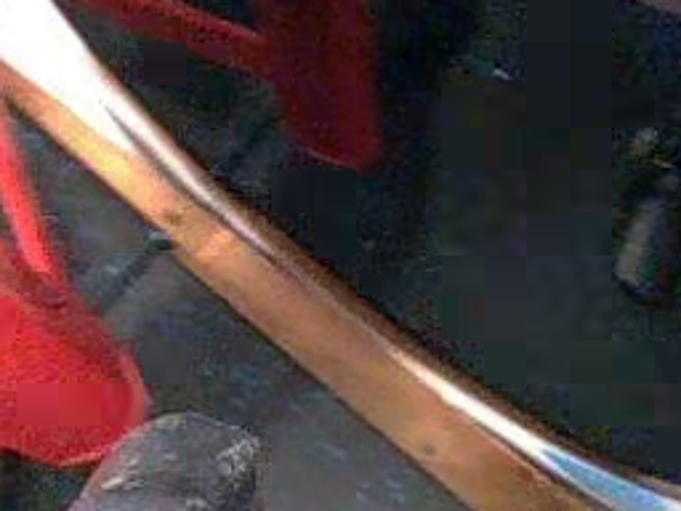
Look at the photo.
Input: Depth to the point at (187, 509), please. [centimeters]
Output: around 7.0 centimeters
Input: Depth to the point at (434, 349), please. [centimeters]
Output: around 65.5 centimeters
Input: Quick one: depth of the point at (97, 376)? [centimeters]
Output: around 60.4 centimeters
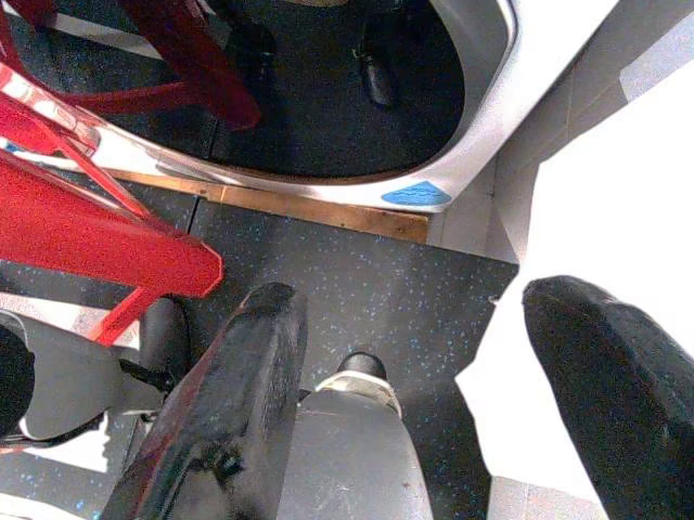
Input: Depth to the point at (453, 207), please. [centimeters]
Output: around 82.5 centimeters
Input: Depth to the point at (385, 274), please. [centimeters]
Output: around 64.4 centimeters
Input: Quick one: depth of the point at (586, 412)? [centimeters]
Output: around 7.8 centimeters
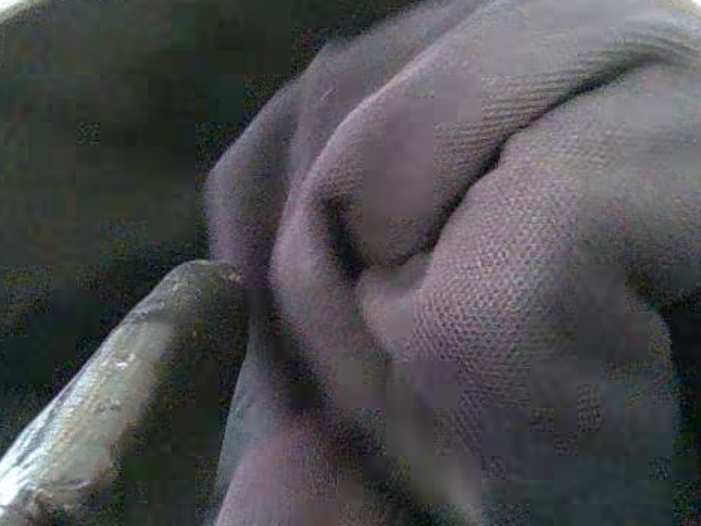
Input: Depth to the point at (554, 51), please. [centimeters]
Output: around 7.0 centimeters
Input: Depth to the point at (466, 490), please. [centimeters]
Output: around 7.4 centimeters
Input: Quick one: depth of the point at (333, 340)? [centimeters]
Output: around 9.1 centimeters
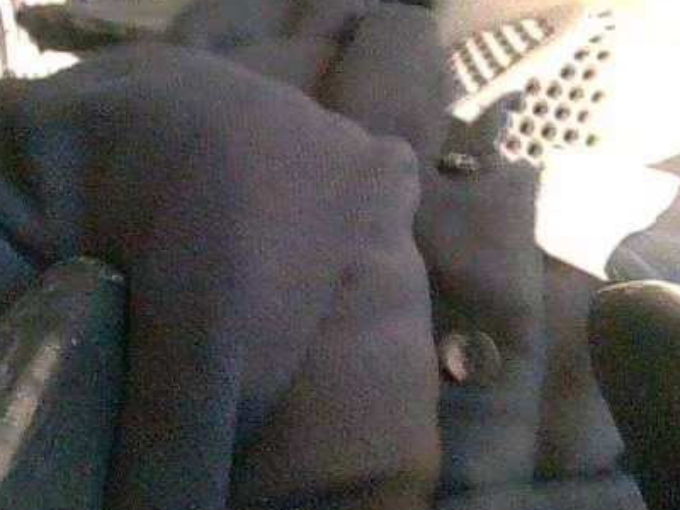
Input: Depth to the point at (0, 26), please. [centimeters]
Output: around 49.0 centimeters
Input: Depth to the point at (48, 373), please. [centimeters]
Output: around 6.8 centimeters
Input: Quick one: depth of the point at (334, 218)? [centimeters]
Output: around 10.2 centimeters
